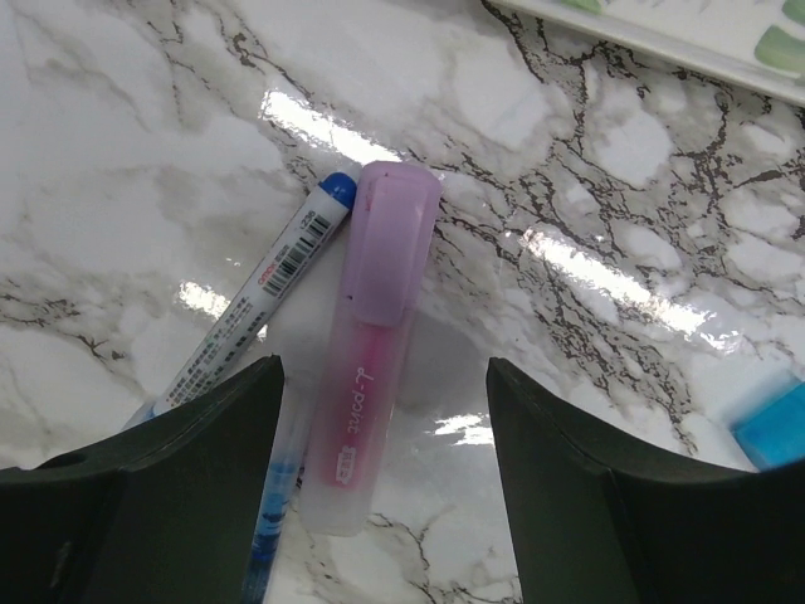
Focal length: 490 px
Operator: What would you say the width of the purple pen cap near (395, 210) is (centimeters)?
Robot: 2.2 cm
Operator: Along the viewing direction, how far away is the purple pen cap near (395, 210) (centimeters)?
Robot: 13.7 cm
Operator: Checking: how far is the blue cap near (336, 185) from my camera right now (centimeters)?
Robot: 13.8 cm
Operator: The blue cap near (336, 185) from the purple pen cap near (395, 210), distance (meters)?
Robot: 0.018 m
